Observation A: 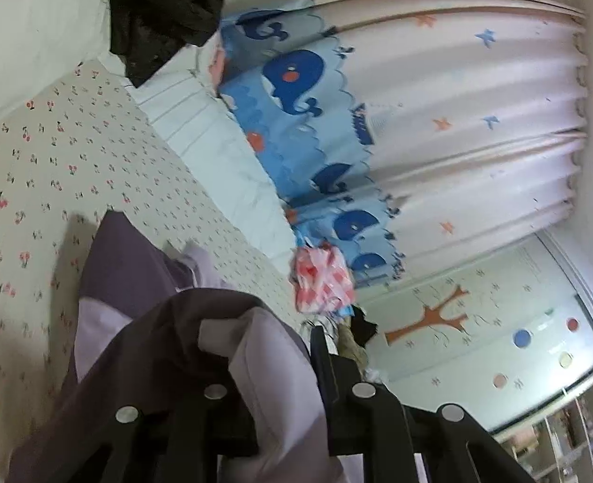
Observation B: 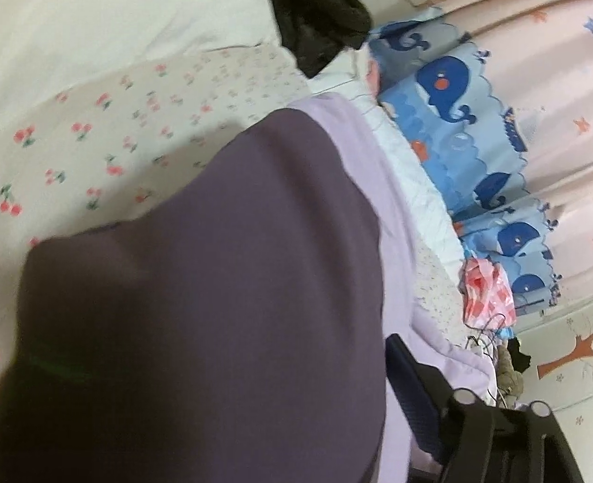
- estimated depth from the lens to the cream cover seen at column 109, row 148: 153 mm
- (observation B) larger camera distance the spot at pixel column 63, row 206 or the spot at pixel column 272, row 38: the spot at pixel column 272, row 38
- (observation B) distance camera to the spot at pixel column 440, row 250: 879 mm
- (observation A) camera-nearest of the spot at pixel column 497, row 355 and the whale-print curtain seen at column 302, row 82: the whale-print curtain seen at column 302, row 82
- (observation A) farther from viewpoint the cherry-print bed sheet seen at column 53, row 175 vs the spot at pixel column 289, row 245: the spot at pixel column 289, row 245
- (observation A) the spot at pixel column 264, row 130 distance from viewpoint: 1100 mm
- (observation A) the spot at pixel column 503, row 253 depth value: 1871 mm
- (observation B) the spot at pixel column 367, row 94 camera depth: 861 mm
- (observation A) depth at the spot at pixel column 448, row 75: 990 mm
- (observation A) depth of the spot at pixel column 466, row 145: 1254 mm
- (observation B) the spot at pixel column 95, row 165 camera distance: 141 mm
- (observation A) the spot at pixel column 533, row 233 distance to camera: 1846 mm
